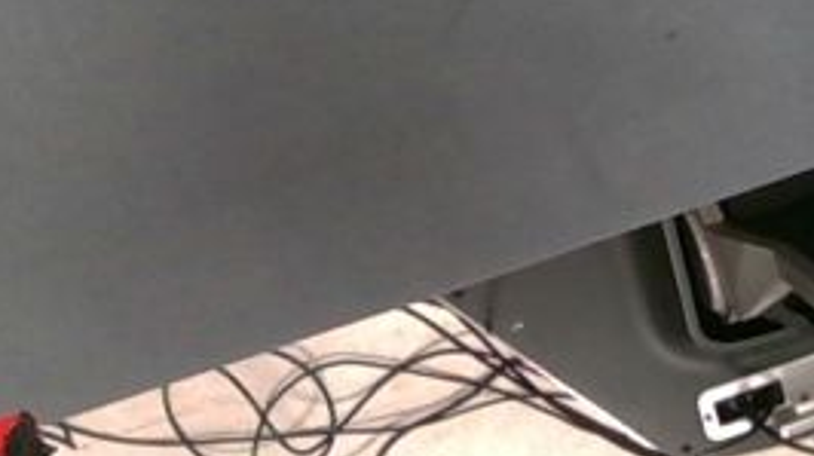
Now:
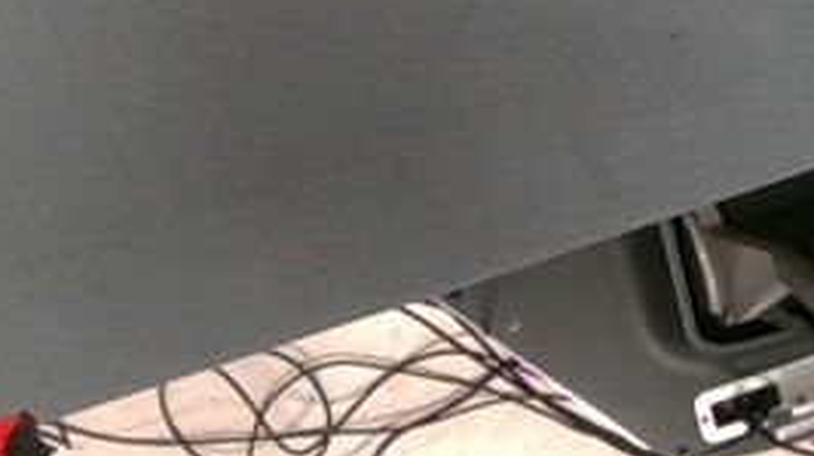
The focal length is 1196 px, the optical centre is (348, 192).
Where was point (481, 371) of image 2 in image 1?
[485, 370]
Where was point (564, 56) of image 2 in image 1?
[560, 57]
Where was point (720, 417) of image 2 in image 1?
[724, 415]
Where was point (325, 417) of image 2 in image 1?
[329, 417]
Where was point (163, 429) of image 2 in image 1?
[167, 430]
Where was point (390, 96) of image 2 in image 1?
[386, 98]
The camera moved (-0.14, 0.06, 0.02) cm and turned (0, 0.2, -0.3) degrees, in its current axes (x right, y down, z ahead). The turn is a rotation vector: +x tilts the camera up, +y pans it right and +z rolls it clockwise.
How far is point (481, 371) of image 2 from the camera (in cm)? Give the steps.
In image 1: (485, 370)
Lens distortion: small
Without the rotation = (485, 370) rotated by (0, -0.2, 0.3) degrees = (480, 371)
Shift in x = 480 − 481 = -1 px, too small to triangulate
Depth by eye ≈ 119.9 cm
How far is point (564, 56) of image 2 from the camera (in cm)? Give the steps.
In image 1: (560, 57)
Lens distortion: small
Without the rotation = (560, 57) rotated by (0, -0.2, 0.3) degrees = (556, 58)
Shift in x = 556 − 564 = -8 px, too small to triangulate
Depth by eye ≈ 23.3 cm
